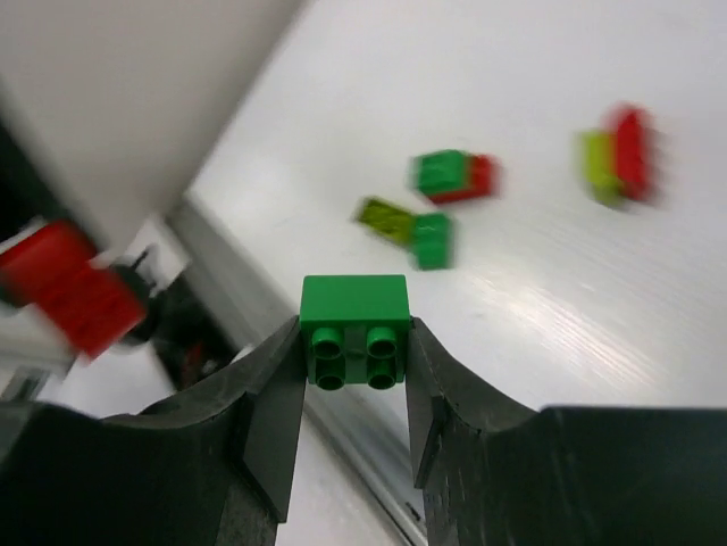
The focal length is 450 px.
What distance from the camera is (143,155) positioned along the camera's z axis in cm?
72.4

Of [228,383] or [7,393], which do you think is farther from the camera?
[7,393]

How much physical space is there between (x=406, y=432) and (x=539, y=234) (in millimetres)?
192

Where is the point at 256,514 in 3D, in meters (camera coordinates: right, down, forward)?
(-0.022, 0.046, 0.083)

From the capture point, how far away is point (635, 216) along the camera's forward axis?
0.313m

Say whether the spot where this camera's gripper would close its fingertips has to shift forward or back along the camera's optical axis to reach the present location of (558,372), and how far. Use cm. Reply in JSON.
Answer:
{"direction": "forward", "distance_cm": 16.0}

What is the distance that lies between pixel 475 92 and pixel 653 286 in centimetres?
25.0

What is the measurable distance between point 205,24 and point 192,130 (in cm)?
16.5

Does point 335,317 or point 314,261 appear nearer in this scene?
point 335,317

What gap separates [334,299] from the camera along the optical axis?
13.2 centimetres

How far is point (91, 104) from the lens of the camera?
2.135 ft

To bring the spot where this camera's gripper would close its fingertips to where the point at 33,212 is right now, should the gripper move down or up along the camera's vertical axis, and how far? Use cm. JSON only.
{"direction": "up", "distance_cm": 4.6}

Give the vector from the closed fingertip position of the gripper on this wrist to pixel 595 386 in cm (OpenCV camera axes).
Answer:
(15.3, 5.8, 14.4)

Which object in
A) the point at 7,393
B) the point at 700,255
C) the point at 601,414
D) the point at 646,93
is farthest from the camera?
the point at 7,393

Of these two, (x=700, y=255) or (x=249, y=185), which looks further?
(x=249, y=185)

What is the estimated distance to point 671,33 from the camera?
341 millimetres

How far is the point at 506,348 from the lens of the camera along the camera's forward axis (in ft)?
1.103

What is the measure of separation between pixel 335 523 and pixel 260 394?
337mm

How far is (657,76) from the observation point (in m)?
0.337

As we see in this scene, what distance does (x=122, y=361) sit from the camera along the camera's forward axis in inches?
26.28

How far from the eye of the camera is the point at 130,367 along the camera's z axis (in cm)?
64.8

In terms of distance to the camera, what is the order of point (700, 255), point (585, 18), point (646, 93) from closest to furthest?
point (700, 255) → point (646, 93) → point (585, 18)

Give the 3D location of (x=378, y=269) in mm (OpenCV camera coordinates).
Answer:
(5, -1, 435)

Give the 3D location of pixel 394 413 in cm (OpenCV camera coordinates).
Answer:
(1.8, 12.1, 37.6)

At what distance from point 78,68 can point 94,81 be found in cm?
2.3

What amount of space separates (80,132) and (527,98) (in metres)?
0.635

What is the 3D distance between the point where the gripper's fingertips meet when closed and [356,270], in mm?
303
